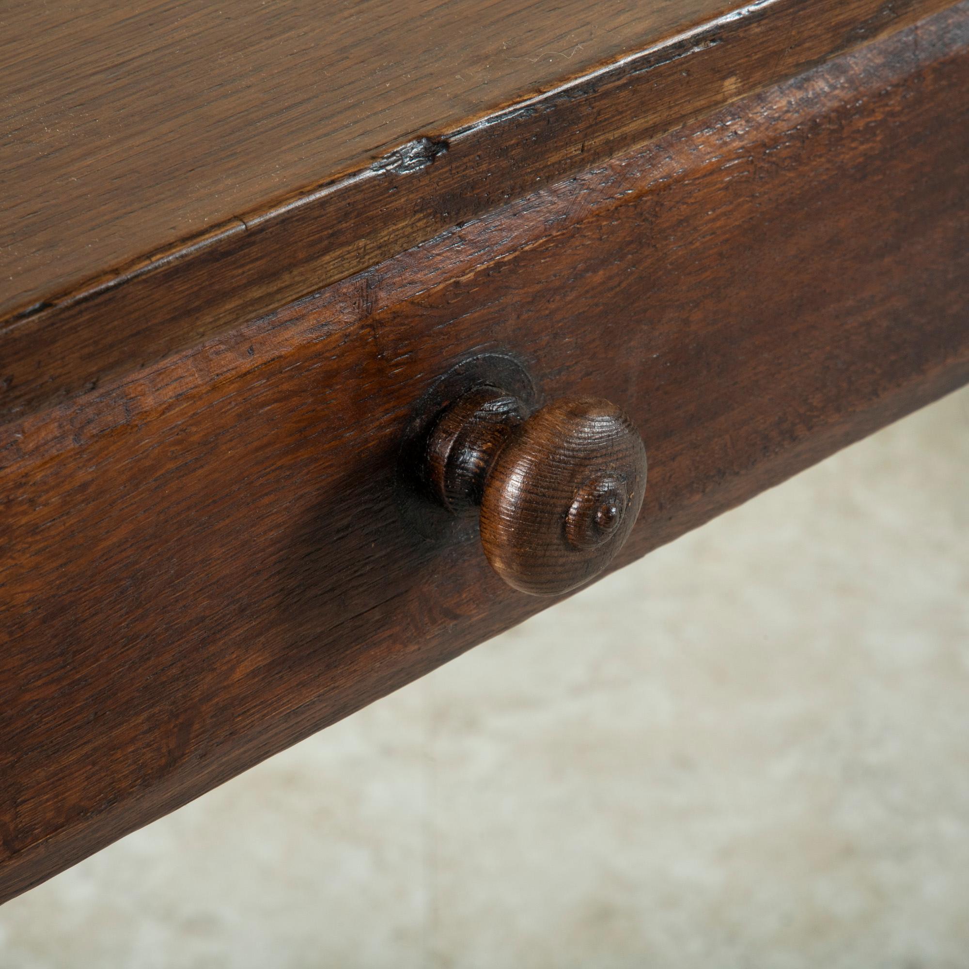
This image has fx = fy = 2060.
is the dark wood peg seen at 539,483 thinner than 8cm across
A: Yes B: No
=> A
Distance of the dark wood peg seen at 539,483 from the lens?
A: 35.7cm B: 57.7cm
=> A
